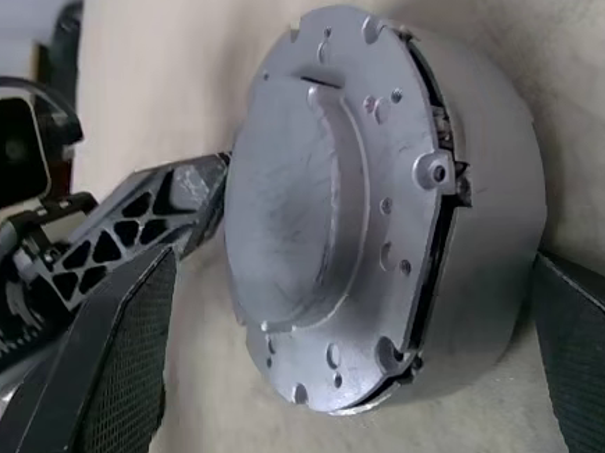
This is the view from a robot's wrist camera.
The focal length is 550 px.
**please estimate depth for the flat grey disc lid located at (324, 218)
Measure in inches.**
4.0 inches.

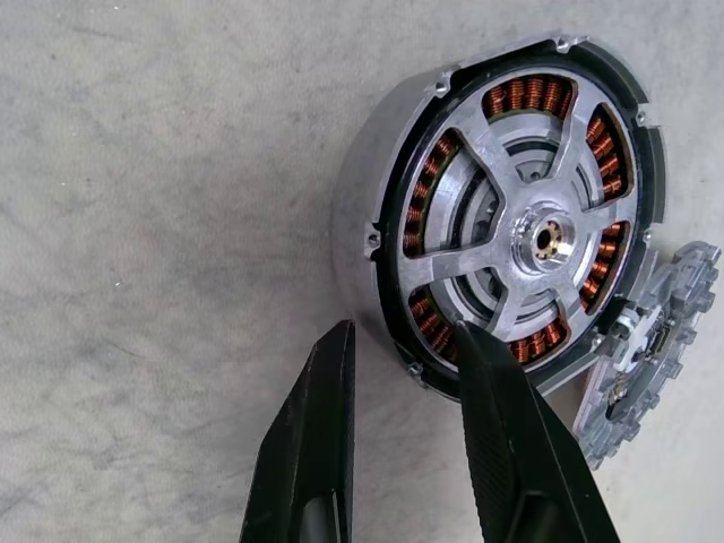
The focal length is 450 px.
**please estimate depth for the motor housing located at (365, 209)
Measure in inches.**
3.6 inches.

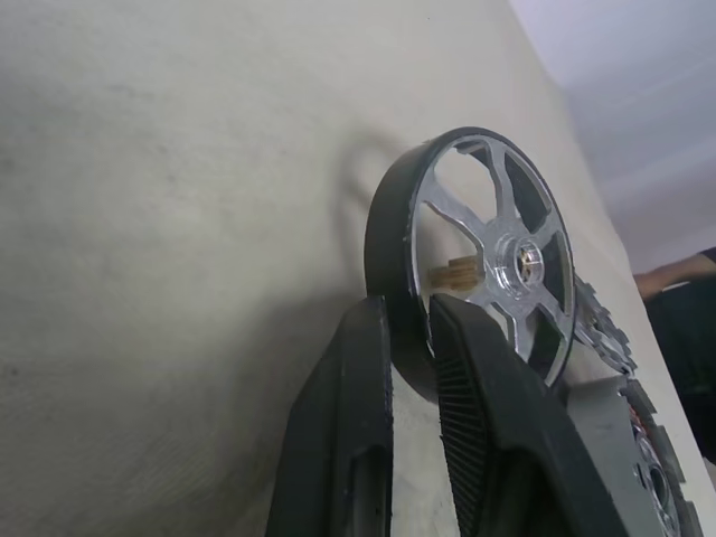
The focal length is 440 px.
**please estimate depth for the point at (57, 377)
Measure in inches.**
2.7 inches.

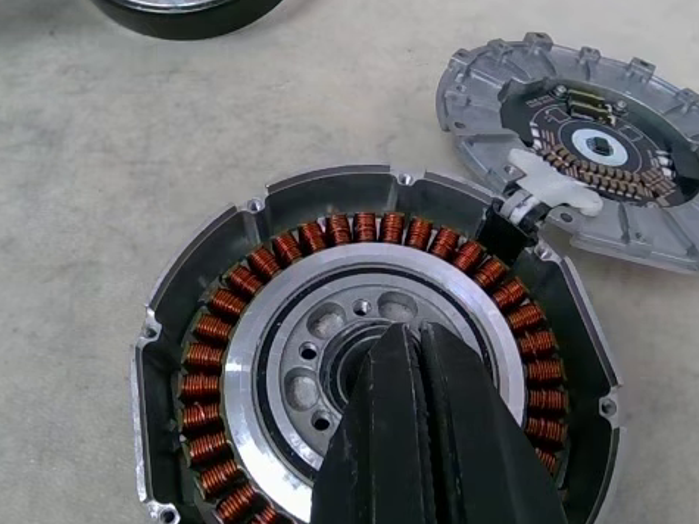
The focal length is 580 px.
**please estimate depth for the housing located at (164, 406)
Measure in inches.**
4.4 inches.

